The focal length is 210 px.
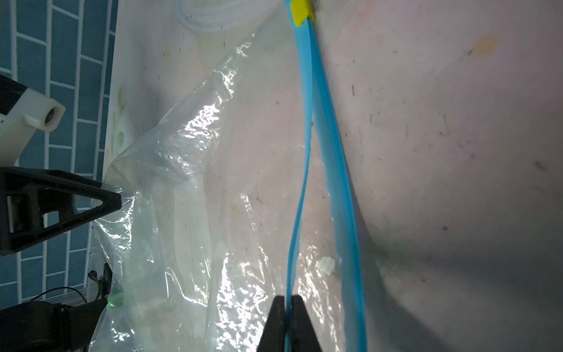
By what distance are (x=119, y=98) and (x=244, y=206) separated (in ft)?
1.322

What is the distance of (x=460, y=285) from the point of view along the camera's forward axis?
7.6 centimetres

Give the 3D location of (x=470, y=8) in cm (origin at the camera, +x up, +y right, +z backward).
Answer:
(5.8, 7.0, -7.9)

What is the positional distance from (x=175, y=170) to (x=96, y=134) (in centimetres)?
44.9

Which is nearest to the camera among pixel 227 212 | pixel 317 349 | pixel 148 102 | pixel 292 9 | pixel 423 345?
pixel 317 349

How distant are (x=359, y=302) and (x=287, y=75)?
0.412 feet

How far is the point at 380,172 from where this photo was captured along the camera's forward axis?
97 millimetres

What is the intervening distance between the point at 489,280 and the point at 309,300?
0.080m

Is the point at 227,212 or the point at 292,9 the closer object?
the point at 292,9

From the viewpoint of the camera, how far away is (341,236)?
4.19 inches

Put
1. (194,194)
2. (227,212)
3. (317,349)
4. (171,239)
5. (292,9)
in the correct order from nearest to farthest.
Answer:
(317,349)
(292,9)
(227,212)
(194,194)
(171,239)

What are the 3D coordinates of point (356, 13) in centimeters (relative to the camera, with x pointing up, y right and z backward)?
(7.5, 3.7, -10.7)

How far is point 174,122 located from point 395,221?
0.226 m

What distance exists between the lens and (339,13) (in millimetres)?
113

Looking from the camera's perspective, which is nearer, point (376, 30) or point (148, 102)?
point (376, 30)

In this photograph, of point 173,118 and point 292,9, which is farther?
point 173,118

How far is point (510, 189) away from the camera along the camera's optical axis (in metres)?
0.069

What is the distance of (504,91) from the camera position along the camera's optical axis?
72 millimetres

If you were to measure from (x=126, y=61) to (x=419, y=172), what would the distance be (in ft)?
1.569

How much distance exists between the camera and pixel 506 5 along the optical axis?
73 mm

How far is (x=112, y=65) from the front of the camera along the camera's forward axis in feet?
1.615

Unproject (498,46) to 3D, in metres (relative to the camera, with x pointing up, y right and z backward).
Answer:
(0.042, 0.075, -0.074)

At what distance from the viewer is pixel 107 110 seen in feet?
1.689
